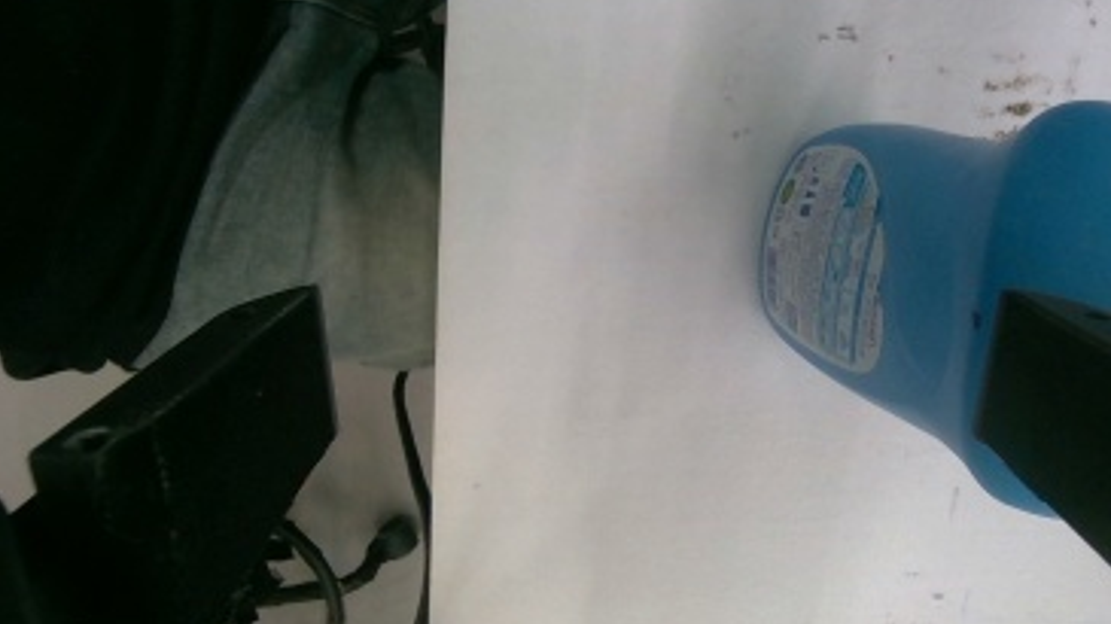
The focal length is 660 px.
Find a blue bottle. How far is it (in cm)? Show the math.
Location: (923, 217)
Opposite edges: (878, 403), (1102, 104)
Size in pixels = sqrt((1102 - 878)^2 + (403 - 104)^2) = 374 px
Real size ≈ 8.5 cm
Depth = focal length * real size / size in pixels = 660 * 8.5 / 374 = 15.0 cm
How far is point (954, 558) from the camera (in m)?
0.306
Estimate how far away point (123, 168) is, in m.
0.305
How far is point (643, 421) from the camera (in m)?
0.293
